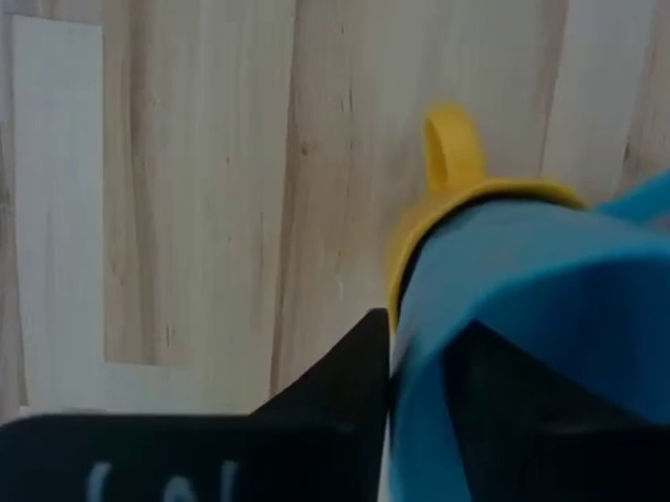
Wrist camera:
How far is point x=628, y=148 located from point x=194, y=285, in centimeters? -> Straight line: 25.1 cm.
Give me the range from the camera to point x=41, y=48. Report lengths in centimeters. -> That's 23.6 cm.
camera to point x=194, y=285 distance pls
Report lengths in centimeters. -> About 25.5 cm from the camera.
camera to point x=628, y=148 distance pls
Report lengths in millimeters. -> Point x=628, y=148 sits about 235 mm away.
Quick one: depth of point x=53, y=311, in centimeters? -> 25.9 cm, roughly.
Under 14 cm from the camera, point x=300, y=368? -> No.
